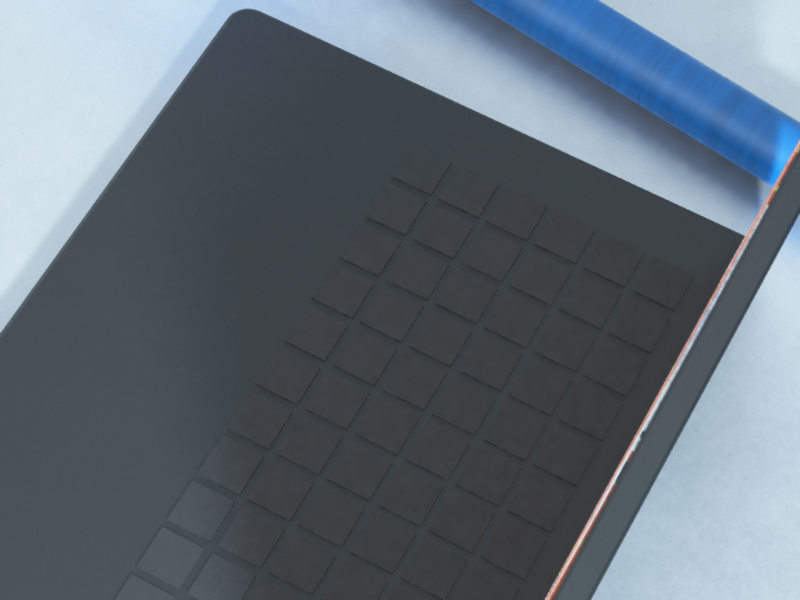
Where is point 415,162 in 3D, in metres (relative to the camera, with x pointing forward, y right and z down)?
(0.839, 0.005, -0.049)

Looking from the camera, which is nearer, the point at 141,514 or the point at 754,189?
the point at 141,514

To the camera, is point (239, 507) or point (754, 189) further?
point (754, 189)

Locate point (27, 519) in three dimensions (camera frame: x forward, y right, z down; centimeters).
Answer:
(76.7, -12.1, 7.1)

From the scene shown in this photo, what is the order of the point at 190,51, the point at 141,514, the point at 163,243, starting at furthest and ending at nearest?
1. the point at 190,51
2. the point at 163,243
3. the point at 141,514

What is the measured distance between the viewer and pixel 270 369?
79.6 cm

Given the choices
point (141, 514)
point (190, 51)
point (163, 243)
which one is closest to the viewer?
point (141, 514)

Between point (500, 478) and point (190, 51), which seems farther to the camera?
point (190, 51)

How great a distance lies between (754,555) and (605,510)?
0.747 ft

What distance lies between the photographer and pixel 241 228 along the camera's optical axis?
82.4 cm

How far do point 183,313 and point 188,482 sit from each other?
0.209 ft

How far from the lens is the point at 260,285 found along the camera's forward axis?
0.813 m

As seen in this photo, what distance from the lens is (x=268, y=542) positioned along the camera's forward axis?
76.5cm

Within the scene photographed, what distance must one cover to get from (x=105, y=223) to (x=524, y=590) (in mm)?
197

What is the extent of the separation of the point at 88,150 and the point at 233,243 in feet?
0.235

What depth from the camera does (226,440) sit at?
78.2 cm

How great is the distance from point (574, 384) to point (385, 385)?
2.51 inches

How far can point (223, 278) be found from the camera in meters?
0.814

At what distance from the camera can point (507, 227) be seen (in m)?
0.826

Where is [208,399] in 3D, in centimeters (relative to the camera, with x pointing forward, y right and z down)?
(79.1, -6.4, 3.3)

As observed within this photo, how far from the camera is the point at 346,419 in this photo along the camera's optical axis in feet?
2.584

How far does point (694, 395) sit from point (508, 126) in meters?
0.282

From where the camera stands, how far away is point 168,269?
81.5 cm
